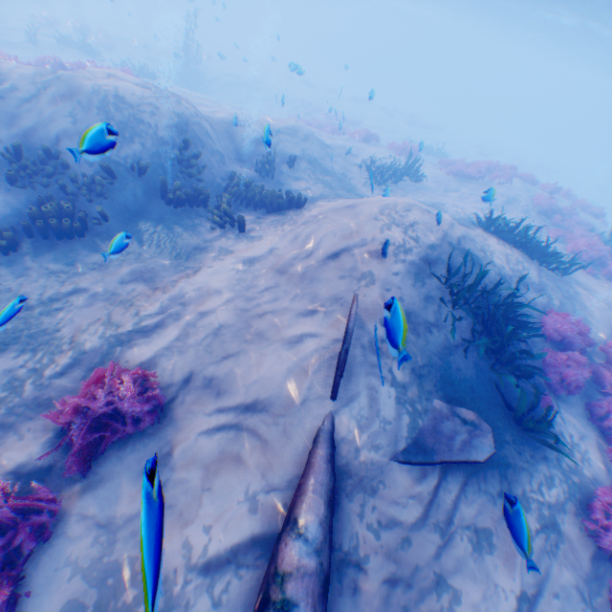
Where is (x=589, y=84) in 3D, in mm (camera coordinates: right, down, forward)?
(62775, -49013, 67750)

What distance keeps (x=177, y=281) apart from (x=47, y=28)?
3373 cm

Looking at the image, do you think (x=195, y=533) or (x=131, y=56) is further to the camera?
(x=131, y=56)

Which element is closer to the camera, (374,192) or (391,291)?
(391,291)

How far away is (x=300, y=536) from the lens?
3.83 meters

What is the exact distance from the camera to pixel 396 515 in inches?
175

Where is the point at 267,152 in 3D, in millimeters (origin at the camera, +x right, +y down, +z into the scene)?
(-1507, -5972, 11906)

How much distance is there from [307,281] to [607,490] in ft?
21.4

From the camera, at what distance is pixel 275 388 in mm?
5051

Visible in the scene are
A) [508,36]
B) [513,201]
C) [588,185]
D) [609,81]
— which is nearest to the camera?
[513,201]

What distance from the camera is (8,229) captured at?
6.86 m

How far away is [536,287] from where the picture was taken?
8.88 meters

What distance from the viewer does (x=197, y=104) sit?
50.8 ft

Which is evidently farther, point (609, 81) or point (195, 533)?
point (609, 81)

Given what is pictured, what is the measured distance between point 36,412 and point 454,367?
718cm

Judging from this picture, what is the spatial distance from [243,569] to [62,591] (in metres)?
2.08

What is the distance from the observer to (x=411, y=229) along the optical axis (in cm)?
718

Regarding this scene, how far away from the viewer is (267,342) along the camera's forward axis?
558 cm

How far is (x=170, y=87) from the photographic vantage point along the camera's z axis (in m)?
22.2

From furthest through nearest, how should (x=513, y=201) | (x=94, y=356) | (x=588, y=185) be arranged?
(x=588, y=185) → (x=513, y=201) → (x=94, y=356)

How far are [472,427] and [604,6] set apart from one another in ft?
119

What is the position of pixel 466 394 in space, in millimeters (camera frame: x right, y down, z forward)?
(3024, 1670, 5777)

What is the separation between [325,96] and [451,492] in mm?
44395
